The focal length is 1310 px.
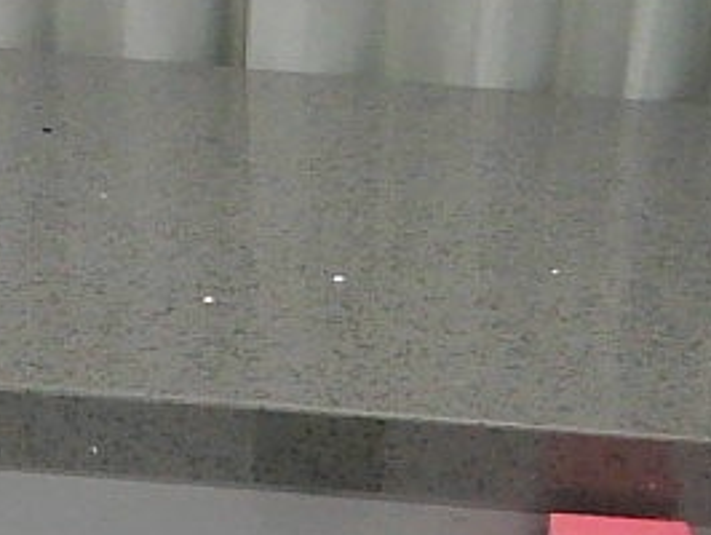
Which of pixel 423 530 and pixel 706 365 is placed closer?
pixel 423 530

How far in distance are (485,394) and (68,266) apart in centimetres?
24.7

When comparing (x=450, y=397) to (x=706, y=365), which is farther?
(x=706, y=365)

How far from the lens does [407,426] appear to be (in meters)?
0.56

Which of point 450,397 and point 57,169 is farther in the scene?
point 57,169

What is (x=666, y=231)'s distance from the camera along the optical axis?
80.4 cm

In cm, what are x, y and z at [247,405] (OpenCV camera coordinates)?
(-4.6, 5.9, 56.5)

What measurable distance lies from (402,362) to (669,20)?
2.032 ft

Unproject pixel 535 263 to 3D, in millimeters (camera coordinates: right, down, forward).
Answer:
(103, -2, 742)

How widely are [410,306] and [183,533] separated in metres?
0.17

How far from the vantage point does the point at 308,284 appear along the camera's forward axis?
0.69 meters

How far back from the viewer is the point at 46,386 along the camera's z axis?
0.57 metres

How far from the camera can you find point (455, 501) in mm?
574

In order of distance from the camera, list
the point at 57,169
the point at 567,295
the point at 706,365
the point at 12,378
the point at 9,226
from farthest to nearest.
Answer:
the point at 57,169
the point at 9,226
the point at 567,295
the point at 706,365
the point at 12,378

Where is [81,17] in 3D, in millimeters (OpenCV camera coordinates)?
(-239, -219, 1173)

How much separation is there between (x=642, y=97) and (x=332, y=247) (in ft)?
1.62

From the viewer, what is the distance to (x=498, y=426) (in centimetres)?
55.7

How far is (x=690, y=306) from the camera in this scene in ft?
2.26

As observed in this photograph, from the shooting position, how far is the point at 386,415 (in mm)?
561

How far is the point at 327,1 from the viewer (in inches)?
44.66

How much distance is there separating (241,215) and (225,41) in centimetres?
44.0

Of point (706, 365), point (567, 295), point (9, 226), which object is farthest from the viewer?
point (9, 226)

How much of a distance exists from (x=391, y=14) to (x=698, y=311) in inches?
22.10
